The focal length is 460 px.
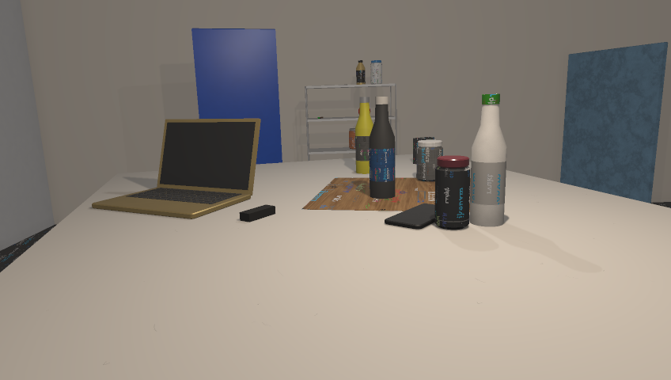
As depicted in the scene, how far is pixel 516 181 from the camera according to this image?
1.232 meters

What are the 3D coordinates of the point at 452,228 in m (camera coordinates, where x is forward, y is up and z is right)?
(0.811, -0.067, 0.204)

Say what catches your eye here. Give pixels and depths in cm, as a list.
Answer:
- bottle [381,153]: 105.1 cm
- jar [452,192]: 79.7 cm

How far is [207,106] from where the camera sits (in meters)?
2.508

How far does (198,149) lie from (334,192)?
369 millimetres

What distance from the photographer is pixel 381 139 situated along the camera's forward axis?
1.045m

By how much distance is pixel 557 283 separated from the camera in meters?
0.575

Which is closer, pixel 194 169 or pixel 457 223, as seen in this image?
pixel 457 223

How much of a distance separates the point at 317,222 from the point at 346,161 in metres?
0.831

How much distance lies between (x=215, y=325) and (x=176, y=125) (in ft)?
2.812

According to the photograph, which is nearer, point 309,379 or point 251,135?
point 309,379

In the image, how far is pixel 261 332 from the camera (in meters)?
0.476

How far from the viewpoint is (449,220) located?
2.648ft

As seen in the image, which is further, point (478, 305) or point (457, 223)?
point (457, 223)

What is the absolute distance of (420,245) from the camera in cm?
73.8

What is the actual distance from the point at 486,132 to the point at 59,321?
2.241ft

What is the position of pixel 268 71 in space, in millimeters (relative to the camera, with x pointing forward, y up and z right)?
(2560, 651, -368)

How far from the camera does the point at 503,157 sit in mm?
808
